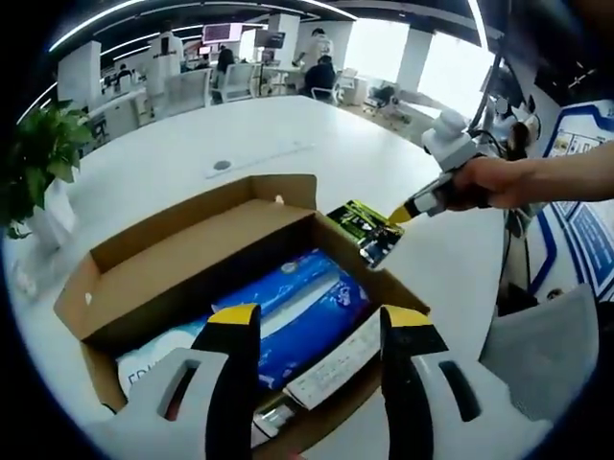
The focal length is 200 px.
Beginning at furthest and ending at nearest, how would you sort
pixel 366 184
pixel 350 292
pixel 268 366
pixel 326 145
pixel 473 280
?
1. pixel 326 145
2. pixel 366 184
3. pixel 473 280
4. pixel 350 292
5. pixel 268 366

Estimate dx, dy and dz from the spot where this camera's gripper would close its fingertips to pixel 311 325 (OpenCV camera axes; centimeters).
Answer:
(-0.1, 3.6, 3.1)

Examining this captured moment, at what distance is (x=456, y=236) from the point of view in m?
0.355

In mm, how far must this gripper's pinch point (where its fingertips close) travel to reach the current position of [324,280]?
65

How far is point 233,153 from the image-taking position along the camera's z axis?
0.440 m

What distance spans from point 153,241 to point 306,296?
8.93 inches

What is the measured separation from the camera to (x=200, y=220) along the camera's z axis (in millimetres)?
266

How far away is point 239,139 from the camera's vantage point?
0.500 meters

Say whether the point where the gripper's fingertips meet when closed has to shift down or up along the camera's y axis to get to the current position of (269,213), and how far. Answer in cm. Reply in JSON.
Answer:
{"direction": "up", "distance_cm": 6.1}

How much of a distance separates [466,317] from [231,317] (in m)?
0.327

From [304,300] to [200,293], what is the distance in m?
0.093

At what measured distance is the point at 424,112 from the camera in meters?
1.854

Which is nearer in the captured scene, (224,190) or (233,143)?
(224,190)

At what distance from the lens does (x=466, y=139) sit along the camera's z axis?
0.613 ft

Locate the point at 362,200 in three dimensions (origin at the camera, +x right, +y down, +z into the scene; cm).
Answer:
(8.9, -4.1, 38.2)

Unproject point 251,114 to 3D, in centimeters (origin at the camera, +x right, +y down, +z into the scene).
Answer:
(-24.1, -40.7, 66.6)

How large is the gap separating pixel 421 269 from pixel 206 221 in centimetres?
33.0

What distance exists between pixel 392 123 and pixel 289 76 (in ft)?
7.681

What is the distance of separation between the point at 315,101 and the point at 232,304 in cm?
106.8

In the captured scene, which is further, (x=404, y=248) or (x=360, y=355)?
(x=404, y=248)

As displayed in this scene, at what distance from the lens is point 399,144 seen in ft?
2.186

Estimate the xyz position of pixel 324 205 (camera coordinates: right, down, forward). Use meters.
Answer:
(0.016, -0.029, 0.355)

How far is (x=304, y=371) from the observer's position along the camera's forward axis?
137mm

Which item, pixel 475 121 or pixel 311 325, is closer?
pixel 311 325

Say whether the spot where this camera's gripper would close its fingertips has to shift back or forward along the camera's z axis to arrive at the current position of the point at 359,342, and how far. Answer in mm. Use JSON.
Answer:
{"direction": "forward", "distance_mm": 21}

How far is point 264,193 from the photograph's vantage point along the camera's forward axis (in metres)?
0.290

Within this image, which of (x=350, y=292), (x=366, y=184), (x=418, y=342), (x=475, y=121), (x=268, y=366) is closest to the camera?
(x=418, y=342)
